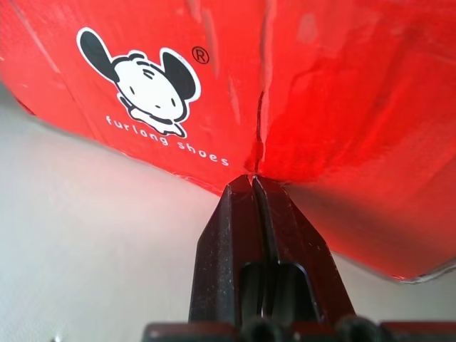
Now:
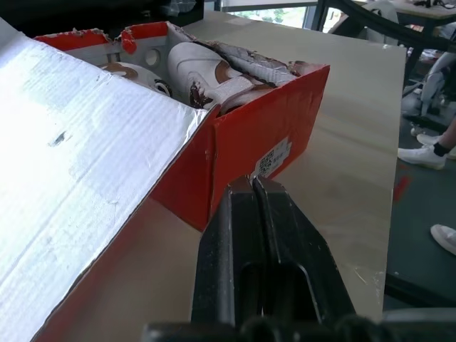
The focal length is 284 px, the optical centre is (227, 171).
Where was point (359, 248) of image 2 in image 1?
out of view
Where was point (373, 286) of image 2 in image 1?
out of view
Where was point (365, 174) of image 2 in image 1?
out of view
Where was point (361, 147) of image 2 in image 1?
out of view
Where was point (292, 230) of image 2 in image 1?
on the gripper
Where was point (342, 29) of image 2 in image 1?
out of view
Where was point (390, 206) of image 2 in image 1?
out of view
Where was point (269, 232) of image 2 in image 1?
on the gripper
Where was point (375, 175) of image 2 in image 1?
out of view
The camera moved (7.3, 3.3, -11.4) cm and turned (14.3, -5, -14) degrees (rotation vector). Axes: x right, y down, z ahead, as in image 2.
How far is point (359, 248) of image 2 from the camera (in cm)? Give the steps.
Match in image 1: out of view, so can't triangulate
Estimated depth: about 18.5 cm
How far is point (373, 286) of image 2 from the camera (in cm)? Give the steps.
Match in image 1: out of view, so can't triangulate
Estimated depth: about 16.5 cm
